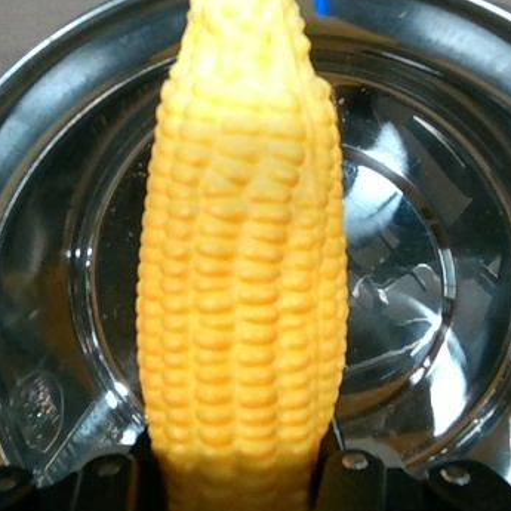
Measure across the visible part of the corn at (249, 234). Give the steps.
Actual size ≈ 4.1 cm
Edge pixels: (142, 234), (344, 234)
Size in pixels = 344 - 142 = 202 px
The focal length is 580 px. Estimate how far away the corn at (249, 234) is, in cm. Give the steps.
Distance = focal length × actual size / size in pixels = 580 × 4.1 / 202 = 11.8 cm
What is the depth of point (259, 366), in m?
0.112
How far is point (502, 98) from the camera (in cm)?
15.6
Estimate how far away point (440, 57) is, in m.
0.151
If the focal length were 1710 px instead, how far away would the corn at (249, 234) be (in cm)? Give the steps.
Distance = focal length × actual size / size in pixels = 1710 × 4.1 / 202 = 34.7 cm
